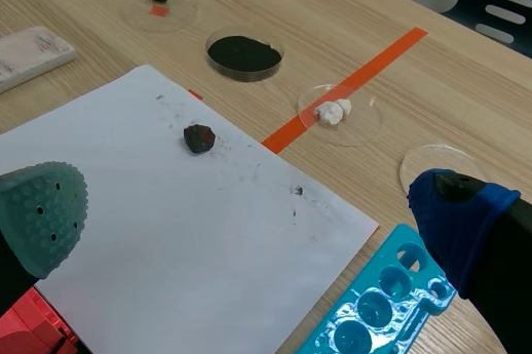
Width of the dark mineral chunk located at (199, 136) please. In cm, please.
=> about 2.4 cm
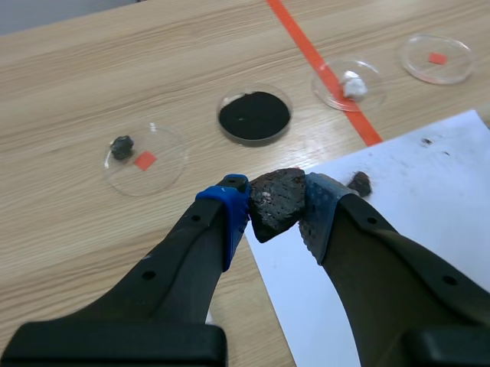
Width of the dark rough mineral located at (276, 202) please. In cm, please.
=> about 2.4 cm
